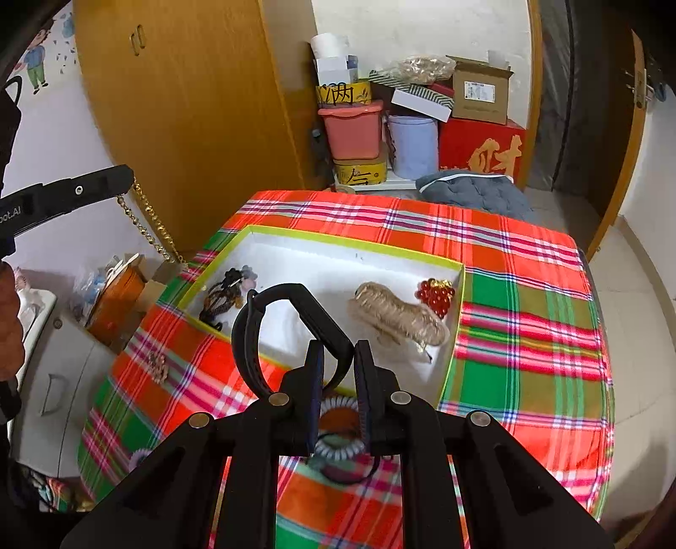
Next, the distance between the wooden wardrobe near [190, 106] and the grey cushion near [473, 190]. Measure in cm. 93 cm
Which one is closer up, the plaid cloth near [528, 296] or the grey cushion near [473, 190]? the plaid cloth
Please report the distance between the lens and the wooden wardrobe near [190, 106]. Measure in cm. 55 cm
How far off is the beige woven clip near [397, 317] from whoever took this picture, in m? 0.20 m
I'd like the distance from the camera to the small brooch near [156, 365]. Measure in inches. 10 in
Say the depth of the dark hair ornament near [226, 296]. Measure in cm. 29 cm
